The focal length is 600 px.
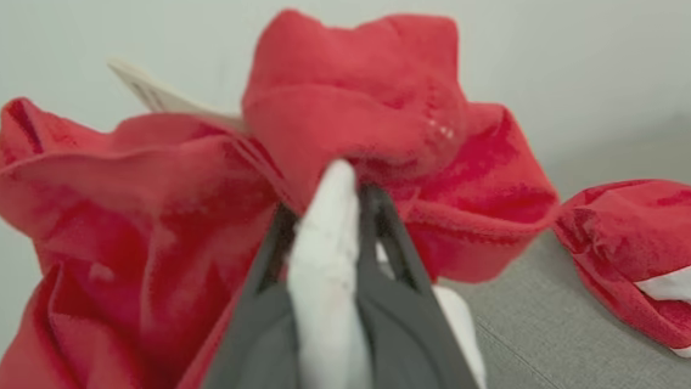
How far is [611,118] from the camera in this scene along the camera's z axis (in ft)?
3.419

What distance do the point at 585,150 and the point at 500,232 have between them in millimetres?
990

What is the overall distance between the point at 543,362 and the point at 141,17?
1.466 feet

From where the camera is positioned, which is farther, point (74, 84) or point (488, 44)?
point (488, 44)

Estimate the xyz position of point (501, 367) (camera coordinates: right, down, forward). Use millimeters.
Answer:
(131, 145, 513)

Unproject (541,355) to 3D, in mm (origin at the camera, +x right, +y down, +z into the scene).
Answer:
(162, 133, 505)

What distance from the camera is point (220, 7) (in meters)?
0.537

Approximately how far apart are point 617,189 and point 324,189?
531 mm

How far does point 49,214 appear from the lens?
0.137 metres

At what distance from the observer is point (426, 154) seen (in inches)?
4.19

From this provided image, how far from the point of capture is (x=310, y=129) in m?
0.096

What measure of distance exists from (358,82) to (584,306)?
19.28 inches

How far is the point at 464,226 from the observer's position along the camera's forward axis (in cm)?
12.3

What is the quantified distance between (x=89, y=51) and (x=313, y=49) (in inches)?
17.69

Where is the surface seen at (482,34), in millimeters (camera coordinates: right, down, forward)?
(176, -207, 762)

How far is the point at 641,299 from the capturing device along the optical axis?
49.8 cm

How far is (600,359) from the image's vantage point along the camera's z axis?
0.491 meters

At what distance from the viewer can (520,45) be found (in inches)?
32.07

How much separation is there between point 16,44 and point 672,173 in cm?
72.9

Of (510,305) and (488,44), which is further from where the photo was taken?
(488,44)
